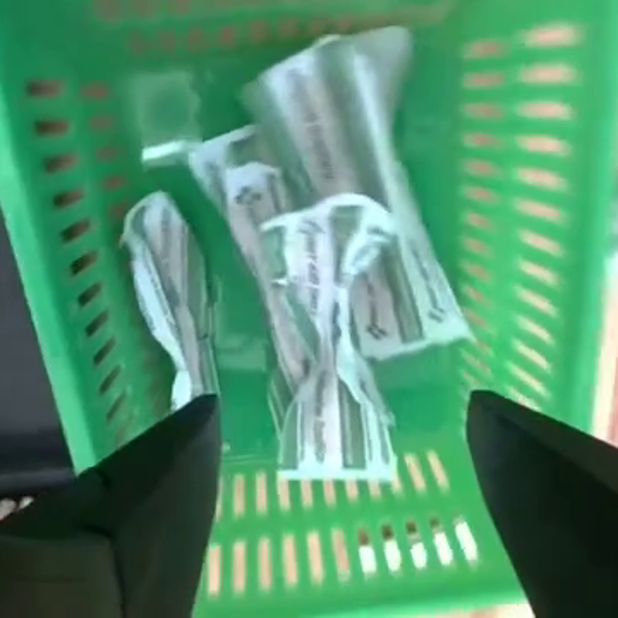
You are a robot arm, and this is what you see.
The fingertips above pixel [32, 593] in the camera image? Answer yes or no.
Yes.

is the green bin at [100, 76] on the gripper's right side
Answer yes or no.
No.

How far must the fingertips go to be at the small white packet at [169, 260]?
approx 60 mm

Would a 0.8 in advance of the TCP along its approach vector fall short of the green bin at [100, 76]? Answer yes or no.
Yes.

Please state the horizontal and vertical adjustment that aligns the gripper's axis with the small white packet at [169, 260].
41 mm to the left, 20 mm up.

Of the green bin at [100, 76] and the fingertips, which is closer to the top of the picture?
The green bin at [100, 76].

